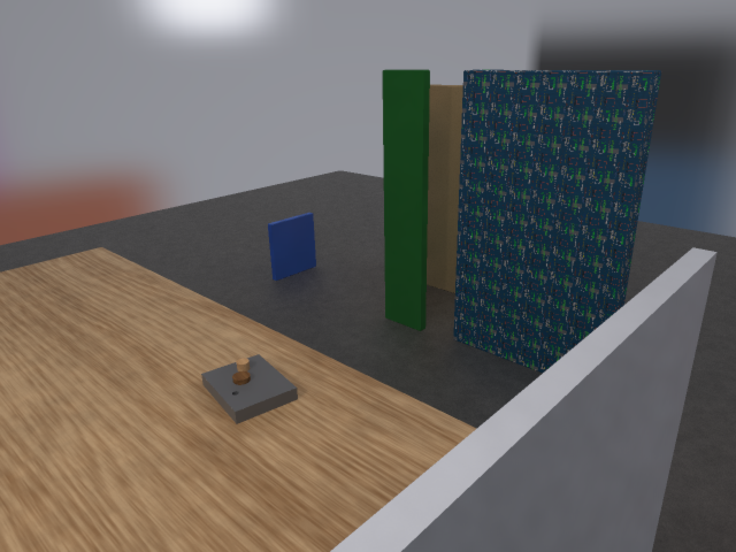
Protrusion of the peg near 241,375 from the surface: 0.8 centimetres
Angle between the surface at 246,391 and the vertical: 90 deg
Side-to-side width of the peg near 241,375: 2.6 centimetres
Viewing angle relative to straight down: 68 deg
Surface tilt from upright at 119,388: 90 deg
